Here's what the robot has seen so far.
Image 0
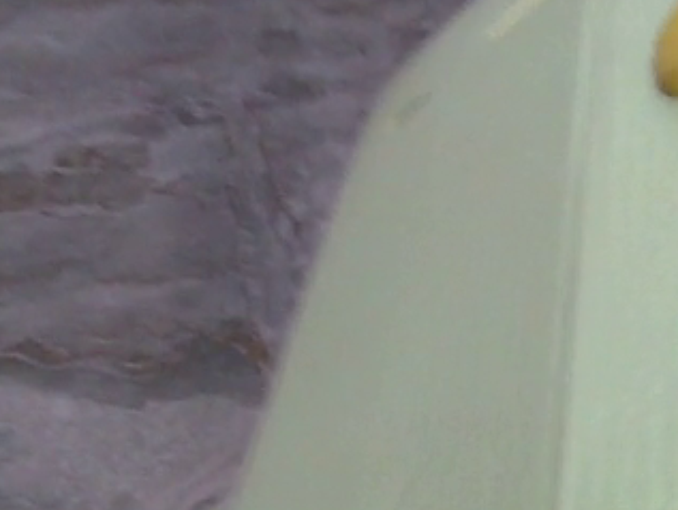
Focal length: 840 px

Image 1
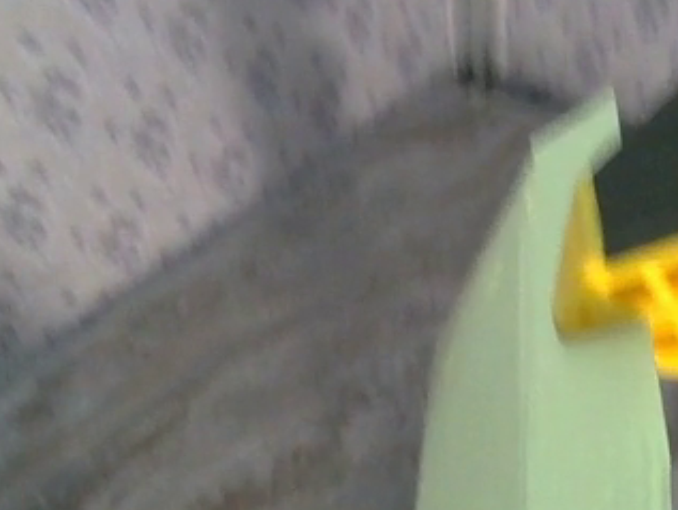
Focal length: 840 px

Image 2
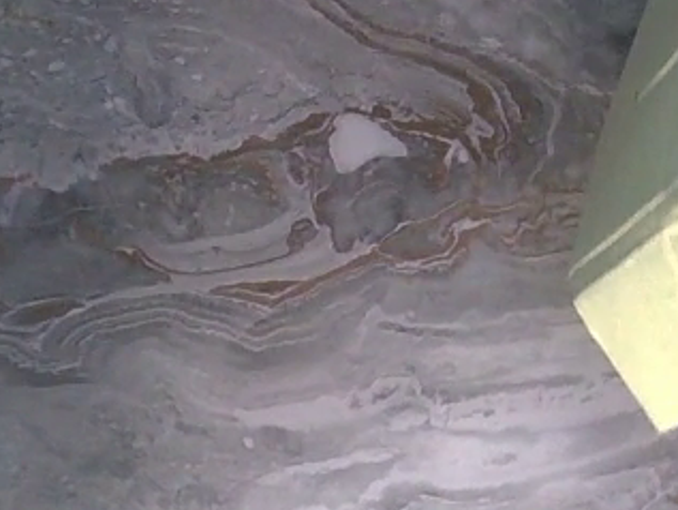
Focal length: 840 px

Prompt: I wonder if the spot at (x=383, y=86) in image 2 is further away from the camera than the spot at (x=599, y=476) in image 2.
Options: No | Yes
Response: Yes

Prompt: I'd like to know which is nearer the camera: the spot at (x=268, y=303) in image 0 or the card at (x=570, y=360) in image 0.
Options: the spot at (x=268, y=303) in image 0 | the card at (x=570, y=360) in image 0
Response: the card at (x=570, y=360) in image 0

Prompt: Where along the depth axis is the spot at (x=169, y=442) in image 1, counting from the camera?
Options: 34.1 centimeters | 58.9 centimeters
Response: 58.9 centimeters

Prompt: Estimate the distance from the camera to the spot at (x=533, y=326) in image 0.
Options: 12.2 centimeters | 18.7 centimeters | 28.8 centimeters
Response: 12.2 centimeters

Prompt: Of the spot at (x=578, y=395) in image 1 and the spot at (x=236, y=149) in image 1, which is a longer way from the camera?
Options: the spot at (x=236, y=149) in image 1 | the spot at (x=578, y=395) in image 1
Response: the spot at (x=236, y=149) in image 1

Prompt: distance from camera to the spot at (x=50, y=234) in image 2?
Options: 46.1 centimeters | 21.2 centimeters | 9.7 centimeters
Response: 21.2 centimeters

